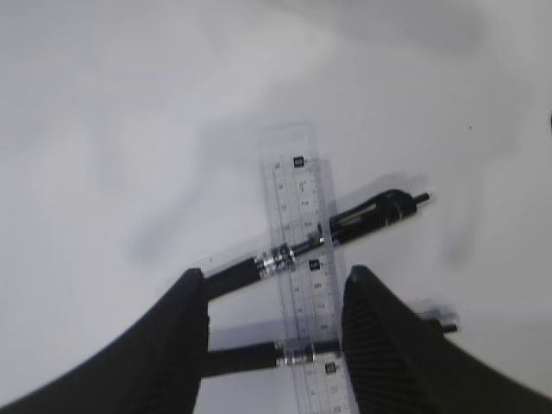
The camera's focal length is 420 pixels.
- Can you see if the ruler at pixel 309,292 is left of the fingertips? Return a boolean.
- false
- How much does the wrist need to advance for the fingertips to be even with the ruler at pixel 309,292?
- Approximately 7.6 centimeters.
